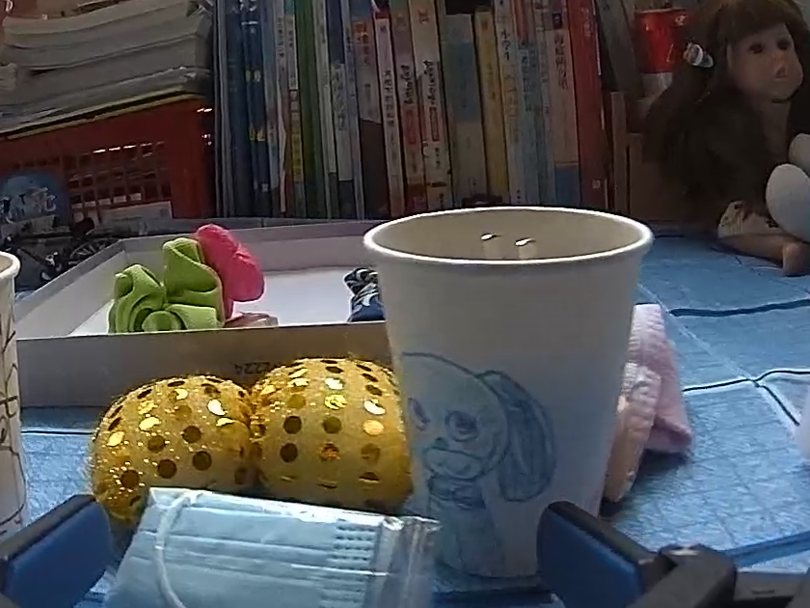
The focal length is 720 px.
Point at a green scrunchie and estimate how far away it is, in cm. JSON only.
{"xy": [188, 302], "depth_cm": 34.9}
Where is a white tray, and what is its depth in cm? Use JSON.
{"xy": [70, 363], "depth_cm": 30.5}
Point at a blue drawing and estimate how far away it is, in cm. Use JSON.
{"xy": [472, 428], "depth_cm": 17.2}
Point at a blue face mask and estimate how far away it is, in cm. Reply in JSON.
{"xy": [316, 581], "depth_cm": 16.3}
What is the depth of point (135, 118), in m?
0.604
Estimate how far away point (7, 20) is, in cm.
57.8
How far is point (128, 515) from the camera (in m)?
0.207
